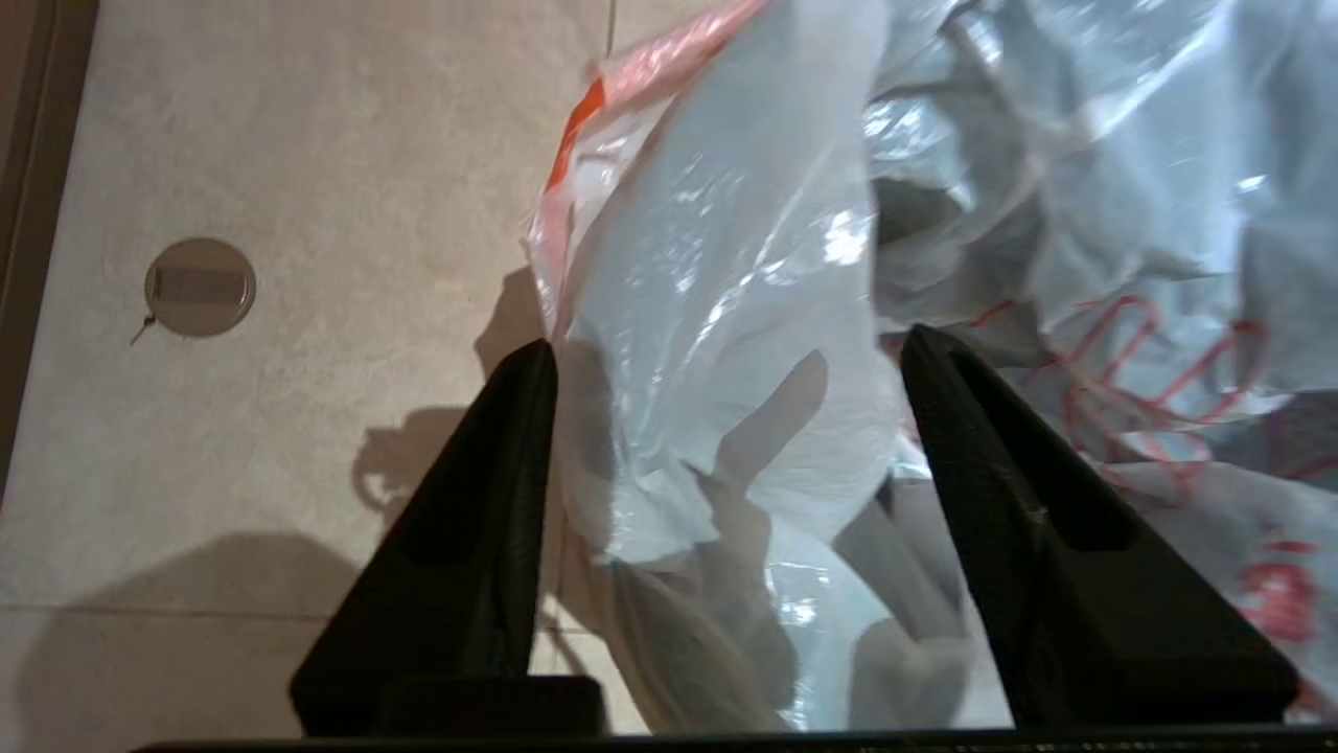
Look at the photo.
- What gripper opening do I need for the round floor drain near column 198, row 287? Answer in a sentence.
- The breadth of the round floor drain near column 198, row 287 is about 6.0cm.
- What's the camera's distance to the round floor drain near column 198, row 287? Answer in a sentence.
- Along the camera's viewing axis, the round floor drain near column 198, row 287 is 39.7cm out.
